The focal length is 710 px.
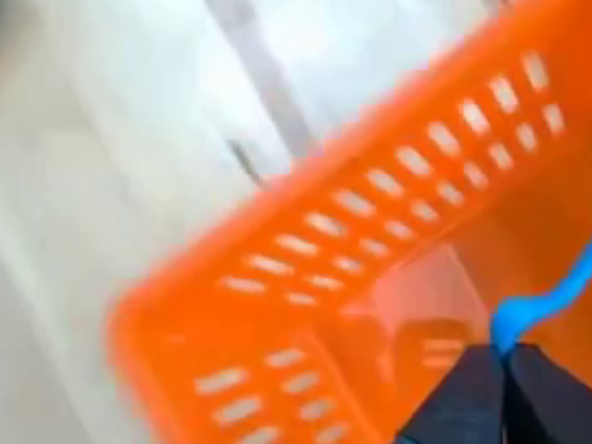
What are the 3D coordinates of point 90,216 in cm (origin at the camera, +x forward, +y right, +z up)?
(20.9, -5.5, 0.1)

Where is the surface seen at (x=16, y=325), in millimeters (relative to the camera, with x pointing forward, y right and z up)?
(216, -76, -29)

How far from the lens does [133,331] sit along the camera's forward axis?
134 millimetres

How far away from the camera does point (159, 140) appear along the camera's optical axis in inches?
7.97

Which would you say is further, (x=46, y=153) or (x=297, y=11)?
(x=46, y=153)

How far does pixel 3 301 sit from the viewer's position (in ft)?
0.71

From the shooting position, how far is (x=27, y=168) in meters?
0.22

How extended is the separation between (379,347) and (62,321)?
0.09 metres

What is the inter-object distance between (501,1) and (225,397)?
0.11 meters

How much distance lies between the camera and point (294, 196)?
126 mm

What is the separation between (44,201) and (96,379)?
0.171ft

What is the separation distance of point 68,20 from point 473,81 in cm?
13.8

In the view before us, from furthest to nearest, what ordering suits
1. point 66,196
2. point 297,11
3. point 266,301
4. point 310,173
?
point 66,196, point 297,11, point 266,301, point 310,173

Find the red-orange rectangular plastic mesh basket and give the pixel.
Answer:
(388,327)

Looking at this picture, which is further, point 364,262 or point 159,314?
point 364,262

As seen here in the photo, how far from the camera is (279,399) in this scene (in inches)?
6.12

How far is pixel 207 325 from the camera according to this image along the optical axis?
0.480 feet

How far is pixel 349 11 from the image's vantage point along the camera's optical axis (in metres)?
0.18
